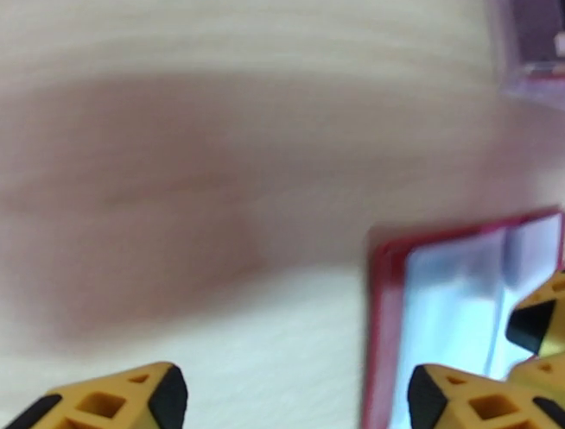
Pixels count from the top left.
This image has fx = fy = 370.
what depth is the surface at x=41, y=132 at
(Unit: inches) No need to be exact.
It's 4 inches away.
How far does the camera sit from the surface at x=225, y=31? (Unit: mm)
Roughly 109 millimeters from the viewpoint.
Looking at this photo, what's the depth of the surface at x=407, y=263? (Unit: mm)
Around 136 millimeters.
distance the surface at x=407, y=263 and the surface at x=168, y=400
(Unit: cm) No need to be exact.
Looks like 10 centimeters.
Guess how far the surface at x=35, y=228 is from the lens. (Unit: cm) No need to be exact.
Close to 10 centimeters.
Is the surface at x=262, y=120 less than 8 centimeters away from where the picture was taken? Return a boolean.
False
